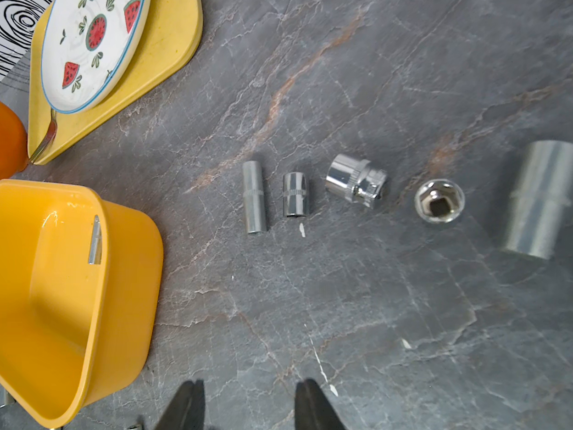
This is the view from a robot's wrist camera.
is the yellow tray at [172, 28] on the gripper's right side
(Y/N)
N.
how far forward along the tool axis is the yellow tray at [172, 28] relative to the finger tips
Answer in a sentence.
The approach depth from the fingertips to the yellow tray at [172, 28] is about 27.7 cm.
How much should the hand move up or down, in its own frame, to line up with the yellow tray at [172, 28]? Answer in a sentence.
The TCP, moving up or down in the gripper's frame to center on the yellow tray at [172, 28], needs to go 10.9 cm up.
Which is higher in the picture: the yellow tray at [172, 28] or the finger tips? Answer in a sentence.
The yellow tray at [172, 28] is higher in the picture.
